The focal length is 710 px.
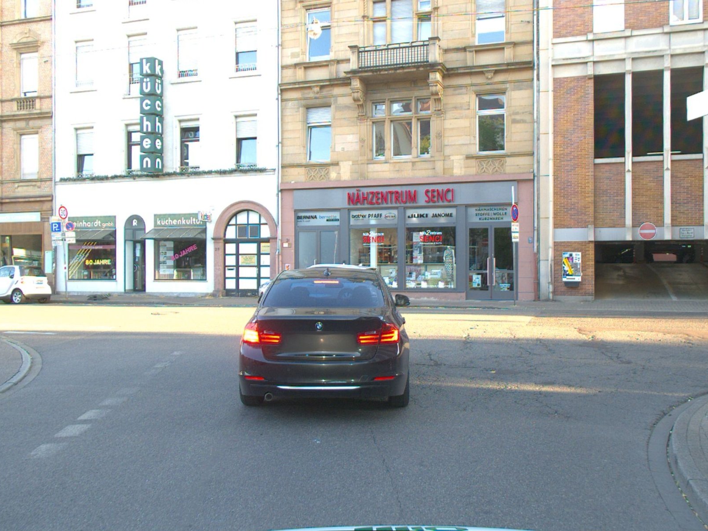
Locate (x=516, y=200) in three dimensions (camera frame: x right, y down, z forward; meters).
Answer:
(6.17, -2.36, 27.02)

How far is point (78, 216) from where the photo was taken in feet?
111

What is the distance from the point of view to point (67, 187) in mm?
34178

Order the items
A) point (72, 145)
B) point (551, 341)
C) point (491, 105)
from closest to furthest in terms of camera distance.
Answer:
point (551, 341) → point (491, 105) → point (72, 145)

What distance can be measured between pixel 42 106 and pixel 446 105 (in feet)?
65.0

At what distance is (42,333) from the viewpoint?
52.5 feet

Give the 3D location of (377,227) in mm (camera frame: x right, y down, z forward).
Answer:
(979, -1483, 29363)

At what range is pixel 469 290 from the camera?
27.7 metres

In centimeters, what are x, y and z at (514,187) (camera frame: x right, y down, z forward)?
(566, -261, 2509)

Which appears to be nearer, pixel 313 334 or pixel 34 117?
pixel 313 334

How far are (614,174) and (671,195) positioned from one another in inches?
83.2

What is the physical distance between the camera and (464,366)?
1004 centimetres

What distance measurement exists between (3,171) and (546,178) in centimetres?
2596

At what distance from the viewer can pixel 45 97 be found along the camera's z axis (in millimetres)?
34532

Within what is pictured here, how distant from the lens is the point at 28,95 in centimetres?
3535

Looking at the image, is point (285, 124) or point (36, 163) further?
point (36, 163)

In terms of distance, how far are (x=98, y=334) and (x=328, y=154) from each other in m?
20.7

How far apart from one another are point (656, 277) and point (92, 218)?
25584 mm

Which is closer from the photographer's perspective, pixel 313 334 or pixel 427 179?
pixel 313 334

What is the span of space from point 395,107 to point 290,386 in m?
25.2

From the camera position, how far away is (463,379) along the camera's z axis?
30.2ft

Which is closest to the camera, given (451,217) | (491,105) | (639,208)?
(639,208)

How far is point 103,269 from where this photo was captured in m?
35.9
